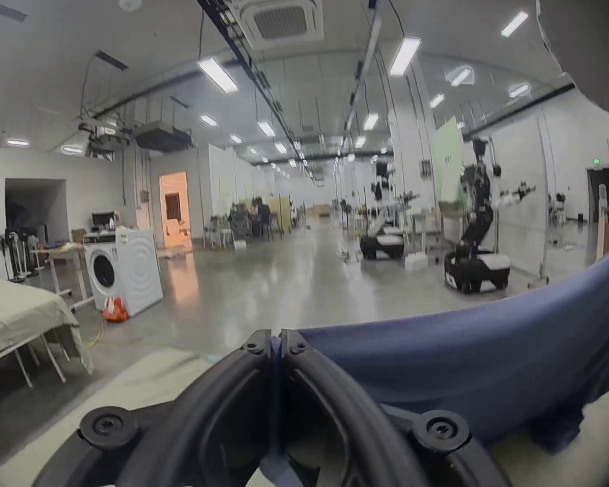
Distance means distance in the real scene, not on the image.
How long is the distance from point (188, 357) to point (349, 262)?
3248 millimetres

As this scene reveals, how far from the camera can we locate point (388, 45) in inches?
184.20

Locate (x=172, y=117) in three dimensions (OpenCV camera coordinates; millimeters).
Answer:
(-4306, -4187, 6215)

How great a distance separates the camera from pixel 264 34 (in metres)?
2.242

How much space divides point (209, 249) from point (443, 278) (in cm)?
522.0

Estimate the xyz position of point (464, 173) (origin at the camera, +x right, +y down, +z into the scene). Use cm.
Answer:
(168.7, -69.6, 204.6)

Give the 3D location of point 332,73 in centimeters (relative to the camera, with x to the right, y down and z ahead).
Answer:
(103.0, -528.6, 613.0)

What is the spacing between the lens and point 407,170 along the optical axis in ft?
17.841

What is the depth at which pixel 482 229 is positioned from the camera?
1986 millimetres

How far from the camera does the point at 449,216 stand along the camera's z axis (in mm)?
3200

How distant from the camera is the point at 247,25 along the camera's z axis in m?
2.000

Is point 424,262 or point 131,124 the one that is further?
point 131,124

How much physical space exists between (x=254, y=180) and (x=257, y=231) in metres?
1.927

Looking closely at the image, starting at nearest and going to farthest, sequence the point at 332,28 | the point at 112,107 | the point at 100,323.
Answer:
the point at 100,323 → the point at 112,107 → the point at 332,28

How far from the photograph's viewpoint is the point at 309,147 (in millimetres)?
8290

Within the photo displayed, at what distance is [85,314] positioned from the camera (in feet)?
5.481

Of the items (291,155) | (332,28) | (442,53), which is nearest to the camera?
(332,28)

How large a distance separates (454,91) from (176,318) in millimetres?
9916

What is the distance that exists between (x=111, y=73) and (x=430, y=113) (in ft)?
28.849

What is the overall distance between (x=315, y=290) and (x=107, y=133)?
703.8cm

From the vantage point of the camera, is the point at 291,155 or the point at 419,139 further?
the point at 291,155

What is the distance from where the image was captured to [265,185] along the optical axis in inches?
307.66

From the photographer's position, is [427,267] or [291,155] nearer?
[427,267]
